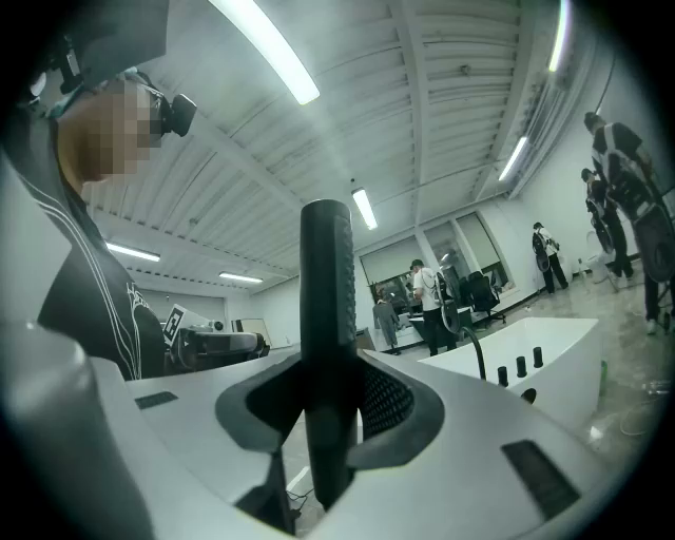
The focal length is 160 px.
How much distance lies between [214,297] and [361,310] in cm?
417.3

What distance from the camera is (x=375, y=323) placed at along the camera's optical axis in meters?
3.254

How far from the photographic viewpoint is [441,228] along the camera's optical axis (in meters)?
3.396

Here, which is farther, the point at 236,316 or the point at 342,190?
the point at 236,316

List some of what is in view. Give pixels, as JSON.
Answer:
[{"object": "bathtub", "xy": [547, 343]}]

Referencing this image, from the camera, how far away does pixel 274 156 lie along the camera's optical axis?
1.404 meters

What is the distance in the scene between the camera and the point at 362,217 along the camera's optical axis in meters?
2.936

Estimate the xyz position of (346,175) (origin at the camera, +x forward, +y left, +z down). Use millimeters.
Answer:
(1912, -135, -1278)

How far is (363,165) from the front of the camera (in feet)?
5.924

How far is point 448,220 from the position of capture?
3.281 meters

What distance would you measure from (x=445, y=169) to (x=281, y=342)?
5.568 m

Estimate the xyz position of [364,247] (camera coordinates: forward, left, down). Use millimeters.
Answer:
(4040, -727, -644)

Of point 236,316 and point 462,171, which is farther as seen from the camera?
point 236,316

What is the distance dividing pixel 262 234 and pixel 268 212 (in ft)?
1.852

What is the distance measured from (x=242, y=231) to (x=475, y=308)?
177.80 inches

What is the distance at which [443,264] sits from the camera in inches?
130.34

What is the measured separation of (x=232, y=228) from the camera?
2186 mm

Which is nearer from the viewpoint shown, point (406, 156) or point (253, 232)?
point (406, 156)
